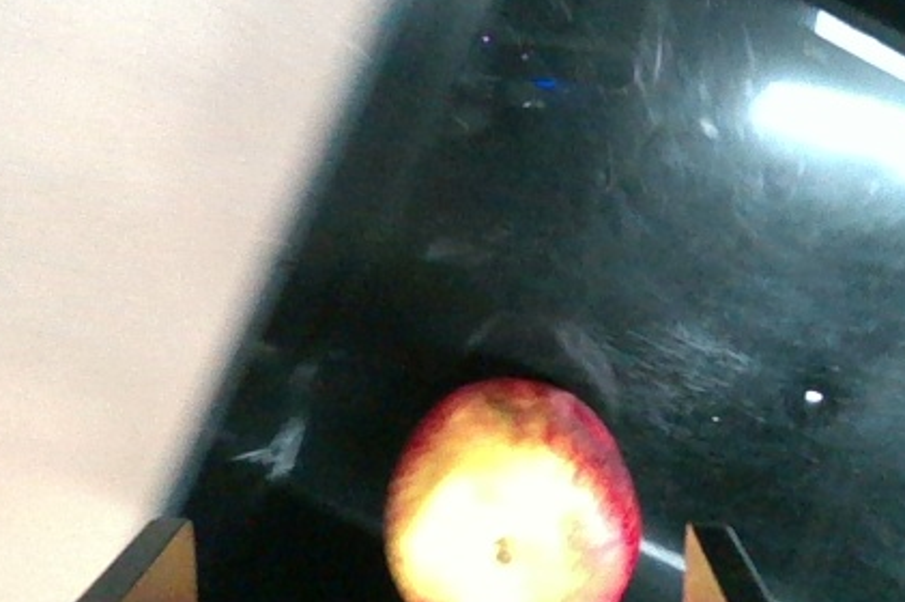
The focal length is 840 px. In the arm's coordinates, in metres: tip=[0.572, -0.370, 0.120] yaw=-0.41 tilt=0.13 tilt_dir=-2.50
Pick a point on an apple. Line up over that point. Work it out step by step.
Apple: pixel (512, 519)
Going straight down, the gripper lands at: (475, 409)
Gap right in the image ≈ 0.011 m
Gap up in the image ≈ -0.023 m
Image right, in the arm's axes = (cos(yaw), sin(yaw)) = (cos(-0.41), sin(-0.41)) = (0.917, -0.399)
Image up, in the arm's axes = (-sin(yaw), cos(yaw)) = (0.399, 0.917)
Move = gap right · image right + gap up · image up = 0.011 · (0.917, -0.399) + (-0.023) · (0.399, 0.917) = (0.001, -0.025) m
New position = tip + move = (0.572, -0.370) + (0.001, -0.025) = (0.573, -0.395) m
Distance to move = √(0.001² + (-0.025)²) = 0.025 m
Lined up already (within 0.02 m)? 0.025 ≥ 0.02, so no
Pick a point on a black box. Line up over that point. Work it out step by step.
Black box: pixel (828, 289)
Going straight down, the gripper lands at: (475, 409)
Gap right in the image ≈ 0.112 m
Gap up in the image ≈ 0.029 m
Image right, in the arm's axes = (cos(yaw), sin(yaw)) = (cos(-0.41), sin(-0.41)) = (0.917, -0.399)
Image up, in the arm's axes = (-sin(yaw), cos(yaw)) = (0.399, 0.917)
Move = gap right · image right + gap up · image up = 0.112 · (0.917, -0.399) + 0.029 · (0.399, 0.917) = (0.114, -0.018) m
New position = tip + move = (0.572, -0.370) + (0.114, -0.018) = (0.686, -0.388) m
Distance to move = √(0.114² + (-0.018)²) = 0.115 m
Lined up already (within 0.02 m)? 0.115 ≥ 0.02, so no
